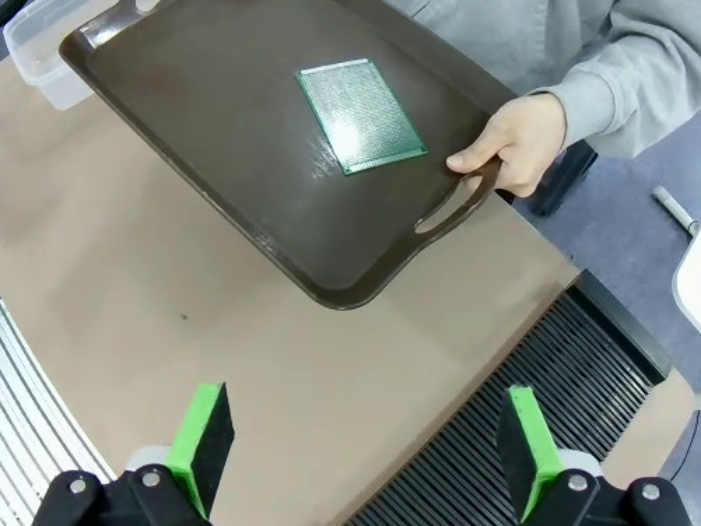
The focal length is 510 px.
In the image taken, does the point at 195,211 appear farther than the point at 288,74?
Yes

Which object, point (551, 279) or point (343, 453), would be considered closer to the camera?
point (343, 453)

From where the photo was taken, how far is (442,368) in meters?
0.57

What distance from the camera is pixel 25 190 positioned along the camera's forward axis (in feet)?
2.02

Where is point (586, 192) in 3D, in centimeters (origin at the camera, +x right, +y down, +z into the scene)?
(87.6, -26.0, 171.3)

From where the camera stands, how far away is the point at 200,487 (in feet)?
0.34

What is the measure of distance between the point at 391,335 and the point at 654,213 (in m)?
1.61

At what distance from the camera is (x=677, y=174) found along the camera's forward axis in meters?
1.78

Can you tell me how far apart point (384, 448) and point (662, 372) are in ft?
1.19

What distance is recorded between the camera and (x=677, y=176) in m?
1.77

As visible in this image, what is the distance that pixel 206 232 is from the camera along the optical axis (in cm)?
61.2

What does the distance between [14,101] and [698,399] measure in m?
1.35

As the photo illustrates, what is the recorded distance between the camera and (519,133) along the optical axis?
0.43 metres

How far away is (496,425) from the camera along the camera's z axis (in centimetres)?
53.3

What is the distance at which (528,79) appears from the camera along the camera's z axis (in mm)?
610

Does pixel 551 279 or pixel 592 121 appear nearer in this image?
pixel 592 121

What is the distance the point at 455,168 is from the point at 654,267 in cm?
154.5

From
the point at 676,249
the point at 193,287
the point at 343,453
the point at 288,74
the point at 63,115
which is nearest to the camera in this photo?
the point at 288,74

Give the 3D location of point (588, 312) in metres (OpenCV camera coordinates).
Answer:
(0.298, 0.063, 0.582)

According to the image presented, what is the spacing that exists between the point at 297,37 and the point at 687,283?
2.119ft

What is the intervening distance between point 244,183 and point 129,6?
0.856ft

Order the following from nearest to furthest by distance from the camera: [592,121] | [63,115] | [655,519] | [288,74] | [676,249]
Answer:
[655,519] < [592,121] < [288,74] < [63,115] < [676,249]

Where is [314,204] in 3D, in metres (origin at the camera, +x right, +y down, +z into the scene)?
(-0.032, -0.051, 0.439)
